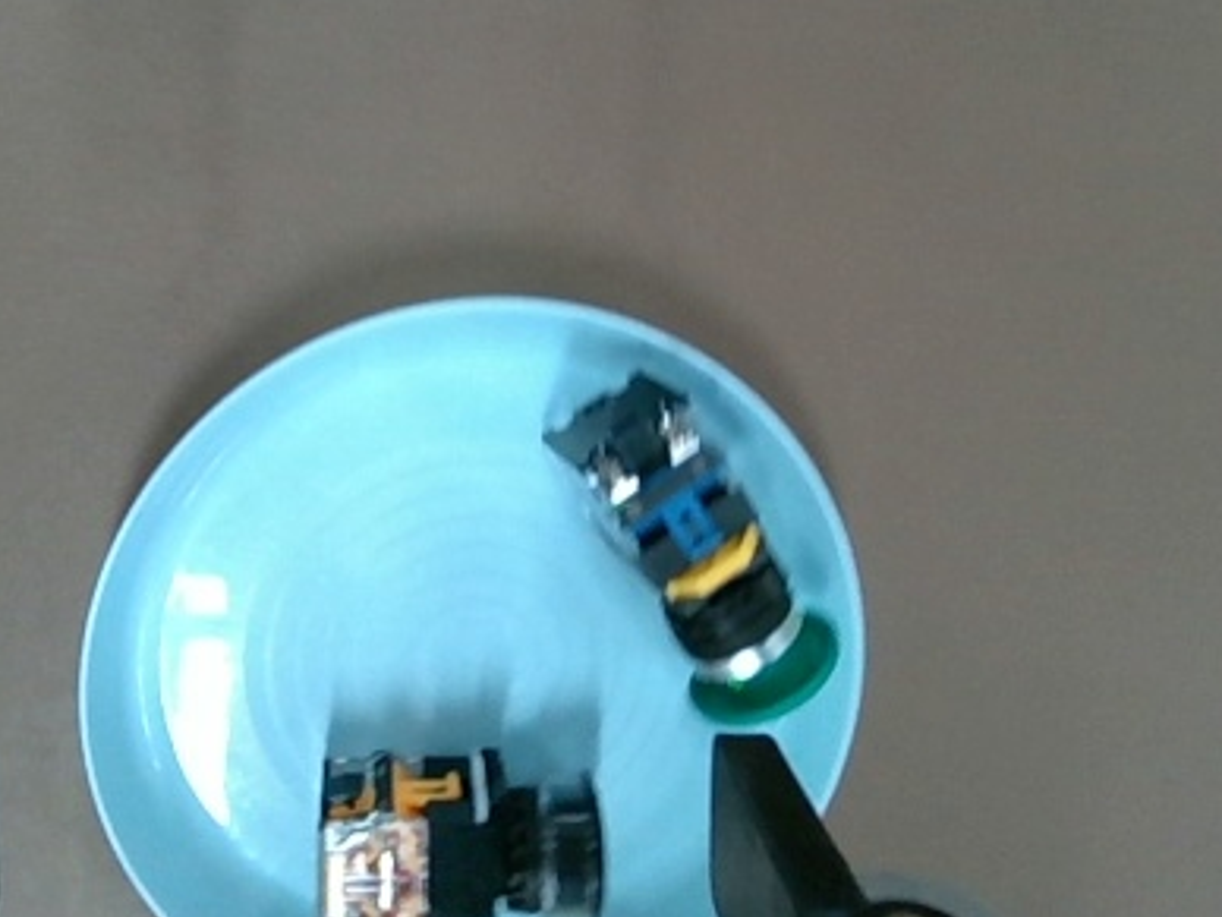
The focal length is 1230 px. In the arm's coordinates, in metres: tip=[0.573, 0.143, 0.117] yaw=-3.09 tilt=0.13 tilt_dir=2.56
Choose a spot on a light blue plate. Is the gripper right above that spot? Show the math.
Light blue plate: at (366, 562)
Going straight down, the gripper lands at: (335, 483)
Offset right in the image ≈ 0.007 m
Offset up in the image ≈ -0.019 m
Image right, in the arm's axes = (cos(yaw), sin(yaw)) = (cos(-3.09), sin(-3.09)) = (-0.999, -0.052)
Image up, in the arm's axes = (-sin(yaw), cos(yaw)) = (0.052, -0.999)
Move = offset right × image right + offset up × image up = 0.007 × (-0.999, -0.052) + (-0.019) × (0.052, -0.999) = (-0.008, 0.019) m
Goal = tip + move = (0.573, 0.143) + (-0.008, 0.019) = (0.565, 0.162) m
Length of the move = √((-0.008)² + 0.019²) = 0.021 m
Lined up (within 0.02 m)? 0.021 ≥ 0.02, so no
